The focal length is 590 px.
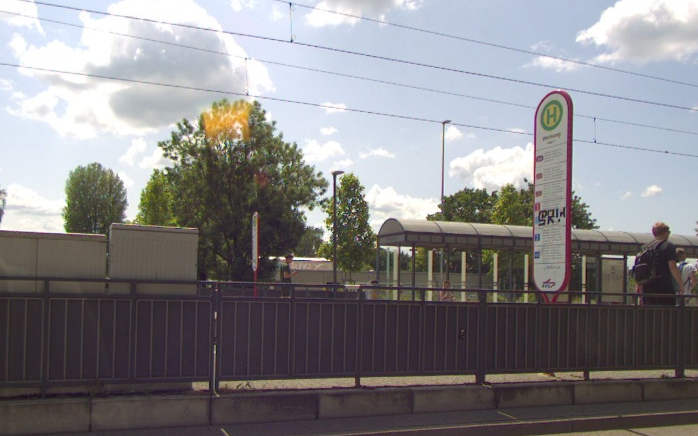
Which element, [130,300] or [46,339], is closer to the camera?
[46,339]

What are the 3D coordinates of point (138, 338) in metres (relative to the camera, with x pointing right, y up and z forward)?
(-1.80, -0.98, 4.76)

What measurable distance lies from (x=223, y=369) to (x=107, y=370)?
998mm

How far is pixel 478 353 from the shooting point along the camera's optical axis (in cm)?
626

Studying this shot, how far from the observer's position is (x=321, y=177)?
51575 millimetres

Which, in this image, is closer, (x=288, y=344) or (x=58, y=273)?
(x=58, y=273)

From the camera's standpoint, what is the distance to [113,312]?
474cm

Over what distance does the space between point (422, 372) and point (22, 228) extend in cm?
403

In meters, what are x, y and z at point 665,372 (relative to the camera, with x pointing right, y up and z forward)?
(3.77, -1.80, 7.44)

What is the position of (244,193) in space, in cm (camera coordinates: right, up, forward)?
(-902, 204, 4998)

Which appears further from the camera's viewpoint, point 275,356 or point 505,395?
point 505,395

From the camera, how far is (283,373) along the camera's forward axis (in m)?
5.30

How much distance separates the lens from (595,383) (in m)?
6.73

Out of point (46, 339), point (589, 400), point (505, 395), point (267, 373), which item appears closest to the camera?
point (46, 339)

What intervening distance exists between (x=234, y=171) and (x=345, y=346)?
4423 centimetres

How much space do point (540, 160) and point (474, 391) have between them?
9.18 ft

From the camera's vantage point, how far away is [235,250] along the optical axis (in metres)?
47.5

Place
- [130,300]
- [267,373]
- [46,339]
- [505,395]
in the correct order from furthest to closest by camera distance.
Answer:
1. [505,395]
2. [267,373]
3. [130,300]
4. [46,339]

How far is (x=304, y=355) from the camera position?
5.42 m

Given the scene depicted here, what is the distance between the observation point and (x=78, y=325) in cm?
456

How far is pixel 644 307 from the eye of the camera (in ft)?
24.0

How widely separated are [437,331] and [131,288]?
3075 mm

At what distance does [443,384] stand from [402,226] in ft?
42.6
